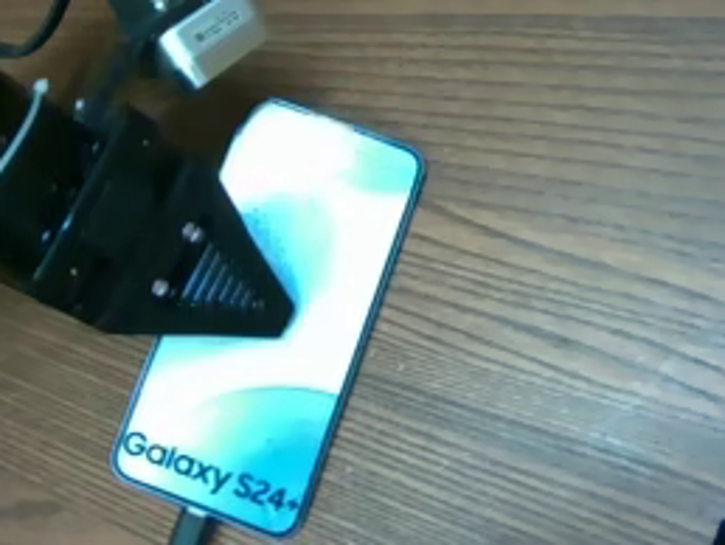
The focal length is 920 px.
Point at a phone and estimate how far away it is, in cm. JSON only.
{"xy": [237, 403], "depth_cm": 35.9}
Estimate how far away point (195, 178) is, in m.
0.30
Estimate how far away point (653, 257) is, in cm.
33.1
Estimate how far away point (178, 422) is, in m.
0.36
